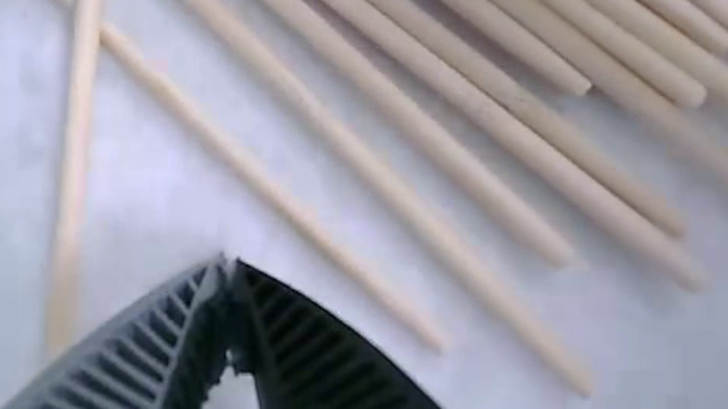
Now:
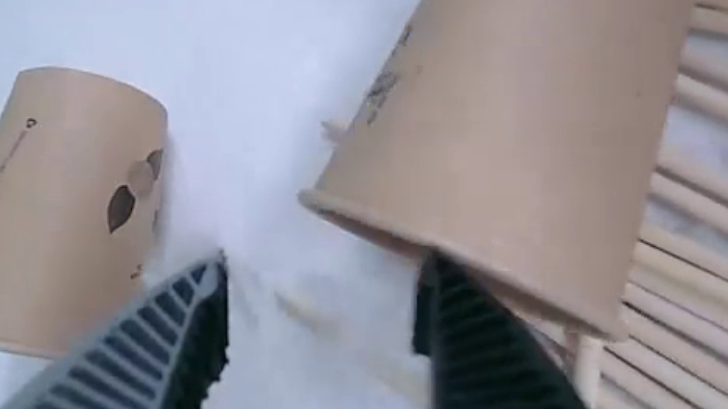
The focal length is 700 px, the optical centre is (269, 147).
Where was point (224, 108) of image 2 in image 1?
out of view
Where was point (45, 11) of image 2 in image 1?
out of view
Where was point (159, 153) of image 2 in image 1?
out of view
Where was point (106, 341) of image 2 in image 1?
on the gripper
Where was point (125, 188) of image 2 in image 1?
out of view
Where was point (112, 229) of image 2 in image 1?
out of view
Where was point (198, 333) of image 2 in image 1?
on the gripper
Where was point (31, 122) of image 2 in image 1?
out of view
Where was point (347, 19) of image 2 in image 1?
out of view
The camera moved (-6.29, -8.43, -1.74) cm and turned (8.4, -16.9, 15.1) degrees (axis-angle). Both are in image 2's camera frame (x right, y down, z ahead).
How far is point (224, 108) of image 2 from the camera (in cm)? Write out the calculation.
Same point in image 1: out of view, so can't triangulate
Estimated depth ≈ 24.7 cm
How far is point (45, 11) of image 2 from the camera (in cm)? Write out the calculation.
Same point in image 1: out of view, so can't triangulate
Estimated depth ≈ 30.4 cm
